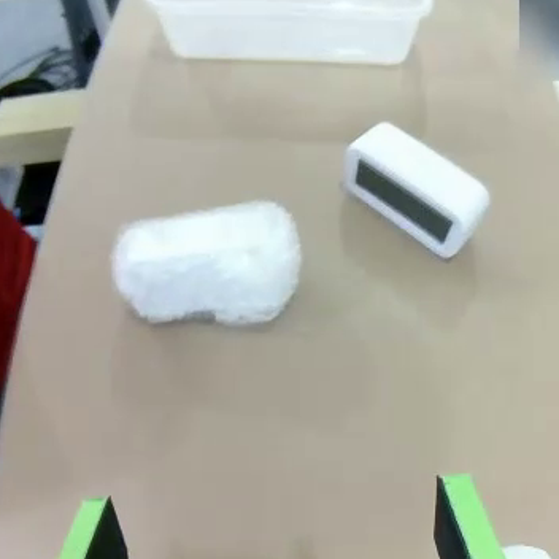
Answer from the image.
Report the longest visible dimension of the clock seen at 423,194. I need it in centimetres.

~13.6 centimetres

